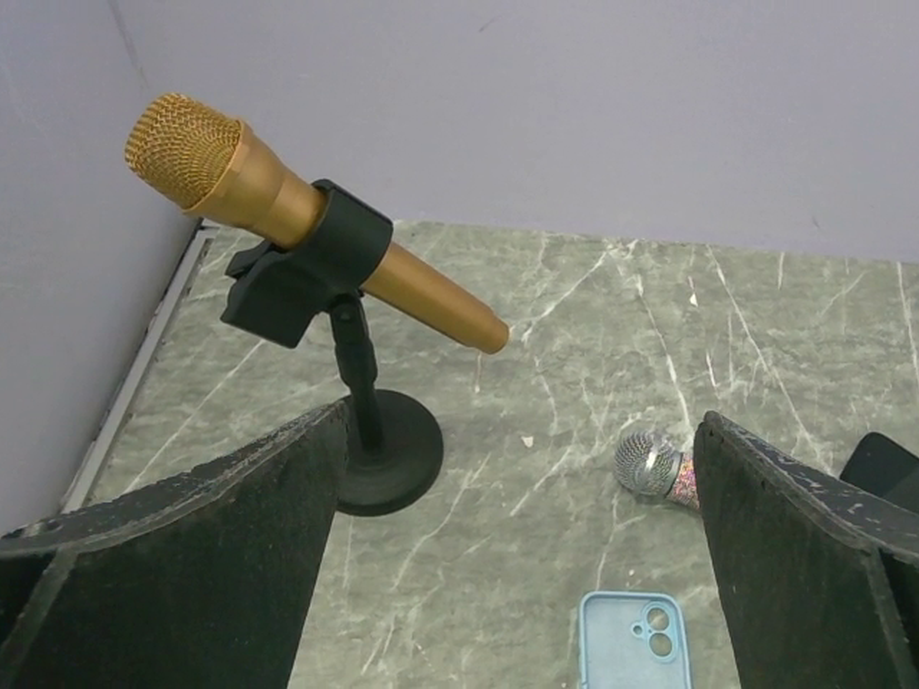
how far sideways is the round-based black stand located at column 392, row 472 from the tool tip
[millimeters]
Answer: 114 millimeters left
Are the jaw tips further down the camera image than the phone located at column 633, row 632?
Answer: no
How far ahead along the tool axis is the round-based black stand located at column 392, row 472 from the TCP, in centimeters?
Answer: around 14.7 centimeters
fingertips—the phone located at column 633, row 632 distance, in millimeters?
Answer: around 354 millimeters
